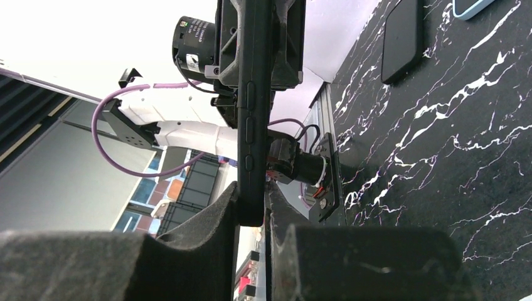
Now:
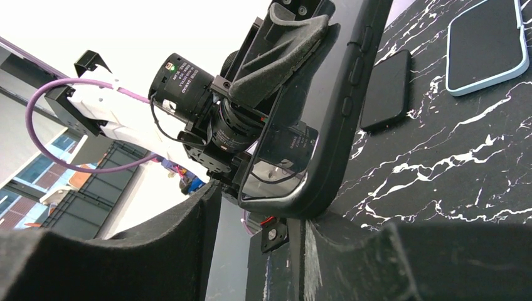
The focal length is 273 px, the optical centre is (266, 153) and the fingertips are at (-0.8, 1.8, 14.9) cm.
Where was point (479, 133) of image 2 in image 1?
[490, 53]
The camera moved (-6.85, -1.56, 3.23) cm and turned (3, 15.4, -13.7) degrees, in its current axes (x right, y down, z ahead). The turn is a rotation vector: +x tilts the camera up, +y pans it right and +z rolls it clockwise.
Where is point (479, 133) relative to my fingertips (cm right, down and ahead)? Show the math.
Same point in image 1: (490, 53)
Lens distortion: small
Without the rotation = (490, 53) rotated by (-3, -15.4, 13.7) degrees = (398, 122)
Disparity in x = 398 − 479 = -81 px
Pixels from centre = 398 − 266 = 132 px
Depth = (focal length × move right − pixels from centre × move ahead) / disparity = (273 × (-6.85) − 132 × 3.23) / (-81) = (-1870.05 − 426.36) / (-81) = -2296.41 / (-81) = 28.4 cm
Right of the camera ≈ 22.5 cm
Down from the camera ≈ -2.1 cm
From the fingertips = (right, down, depth) − fingertips = (22.5, -2.1, 28.4) − (-0.8, 1.8, 14.9) = (23.3, -3.9, 13.5) cm
Between the fingers? no
